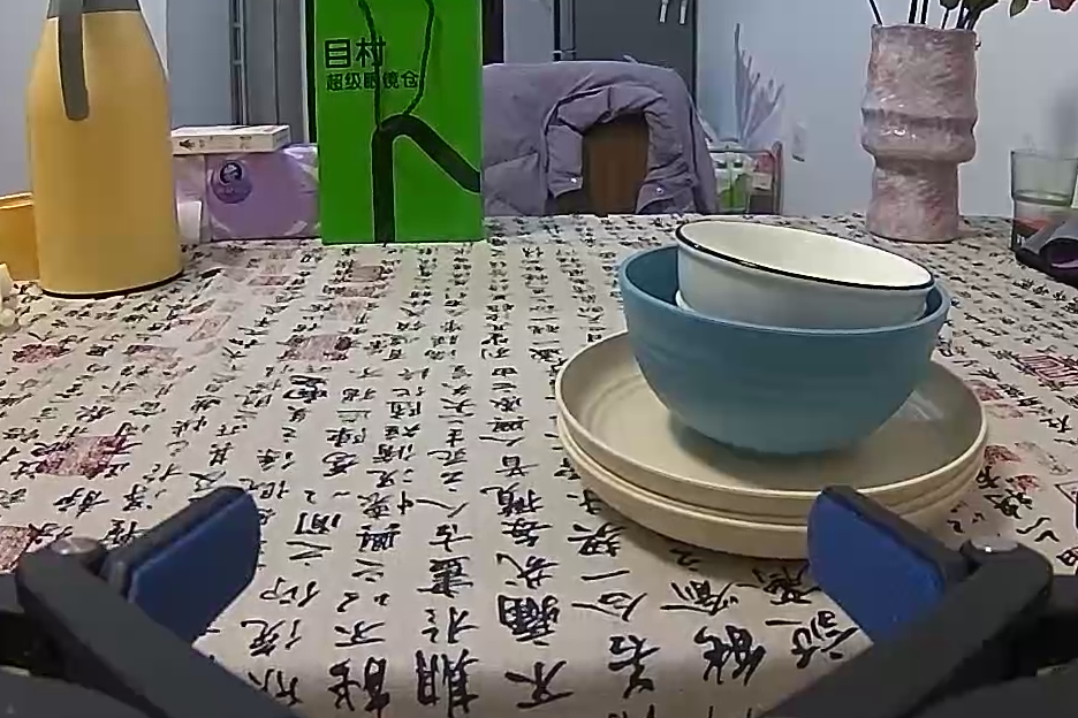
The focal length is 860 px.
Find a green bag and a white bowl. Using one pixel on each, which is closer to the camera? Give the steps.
Green bag: at (396, 65), depth ≈ 87.1 cm
White bowl: at (742, 272), depth ≈ 33.3 cm
Depths: 33.3 < 87.1
Closer: white bowl
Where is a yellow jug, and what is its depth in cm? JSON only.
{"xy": [101, 178], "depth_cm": 68.4}
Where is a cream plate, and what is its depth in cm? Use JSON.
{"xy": [933, 443], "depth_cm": 36.8}
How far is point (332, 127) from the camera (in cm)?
88.5
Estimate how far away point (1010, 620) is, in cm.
7.4
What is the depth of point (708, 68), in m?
3.268
